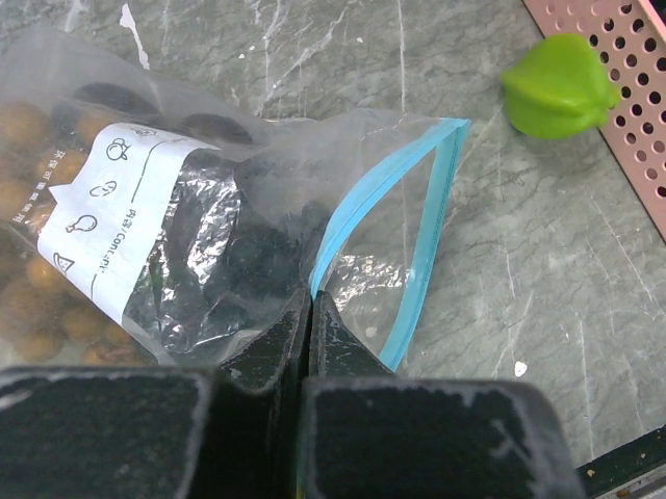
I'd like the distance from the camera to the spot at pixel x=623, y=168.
31.1 centimetres from the camera.
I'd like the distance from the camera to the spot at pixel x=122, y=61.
29.5 centimetres from the camera.
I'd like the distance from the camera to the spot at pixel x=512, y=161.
30.9 centimetres from the camera.
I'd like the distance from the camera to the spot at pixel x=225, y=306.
20.6 centimetres from the camera.
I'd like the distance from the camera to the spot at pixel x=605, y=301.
29.3 centimetres from the camera.
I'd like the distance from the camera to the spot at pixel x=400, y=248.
28.8 centimetres from the camera.
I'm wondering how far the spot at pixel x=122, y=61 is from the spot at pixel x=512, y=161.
Estimated: 30.0 centimetres.
